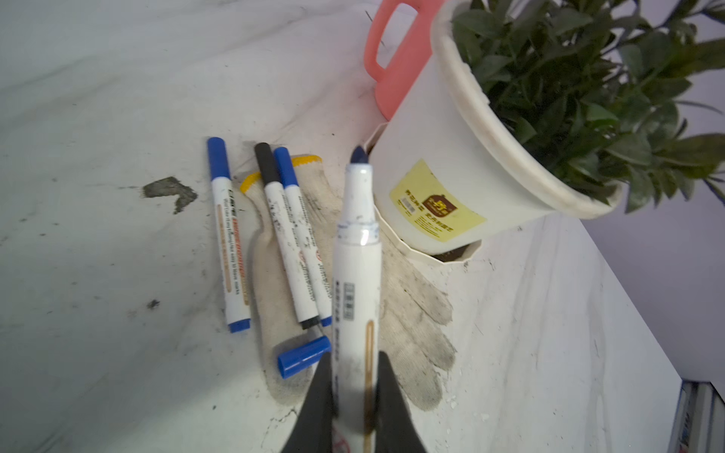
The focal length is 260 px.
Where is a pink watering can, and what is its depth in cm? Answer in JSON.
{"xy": [395, 59], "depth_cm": 29.4}
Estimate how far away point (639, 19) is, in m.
0.13
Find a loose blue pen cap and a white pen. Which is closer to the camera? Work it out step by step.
Loose blue pen cap: pixel (304, 357), depth: about 16.6 cm
White pen: pixel (355, 275), depth: about 6.3 cm
Compare the depths: 6.3 < 16.6
Answer: white pen
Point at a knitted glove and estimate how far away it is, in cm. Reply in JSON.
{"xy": [412, 306], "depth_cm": 22.8}
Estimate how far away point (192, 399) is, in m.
0.15
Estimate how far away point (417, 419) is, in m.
0.20
